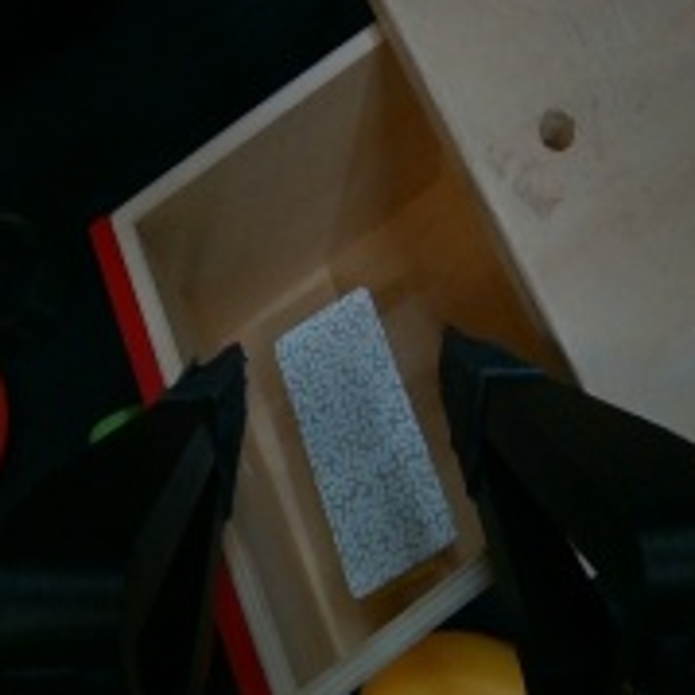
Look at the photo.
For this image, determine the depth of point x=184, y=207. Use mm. Around 178 millimetres
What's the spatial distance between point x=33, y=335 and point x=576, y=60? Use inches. Around 8.9 inches
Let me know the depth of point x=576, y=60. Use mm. Around 158 millimetres
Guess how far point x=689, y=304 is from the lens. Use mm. Around 139 millimetres
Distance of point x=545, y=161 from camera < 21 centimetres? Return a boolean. True
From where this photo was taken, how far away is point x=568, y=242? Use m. Around 0.144 metres
